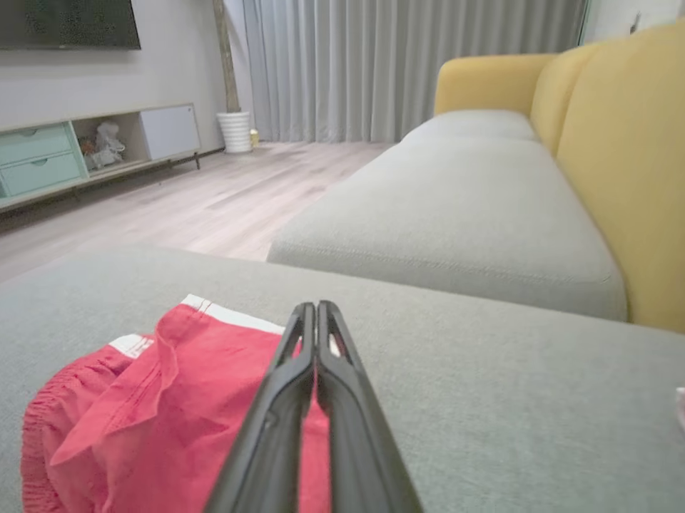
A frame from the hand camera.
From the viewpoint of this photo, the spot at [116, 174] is 85.0 inches away.
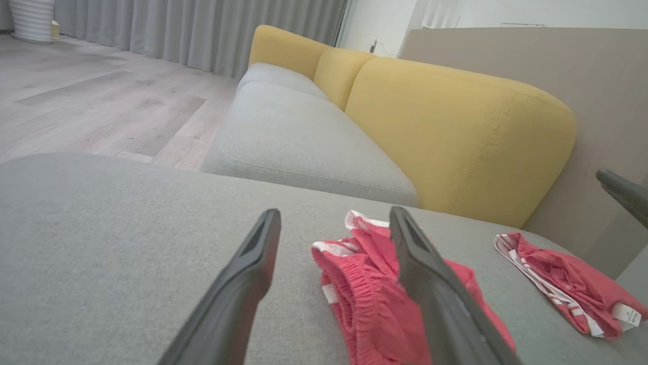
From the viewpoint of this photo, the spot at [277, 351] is 8.1 inches away.
